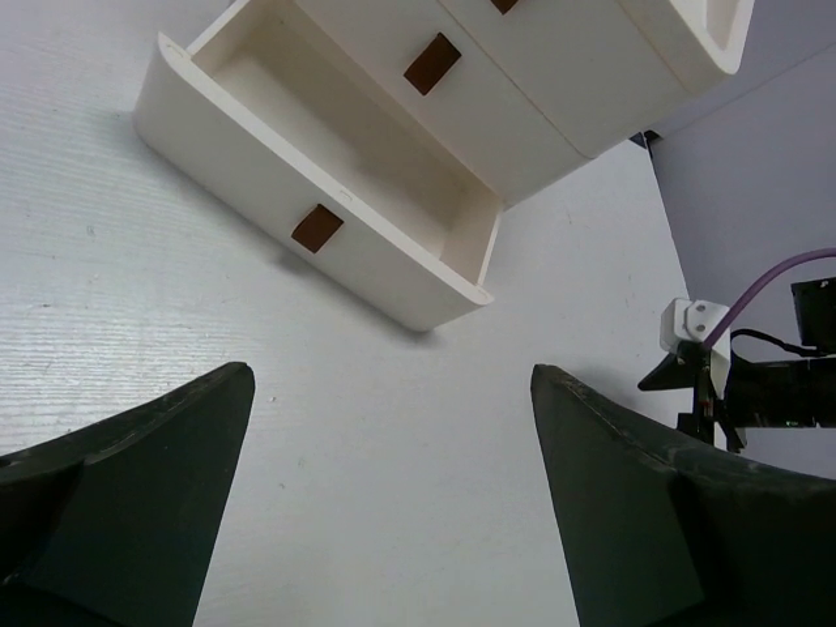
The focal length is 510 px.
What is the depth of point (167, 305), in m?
0.31
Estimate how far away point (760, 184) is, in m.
0.77
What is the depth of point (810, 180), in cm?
72.2
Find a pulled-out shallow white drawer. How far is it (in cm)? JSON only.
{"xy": [349, 144], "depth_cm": 43.4}
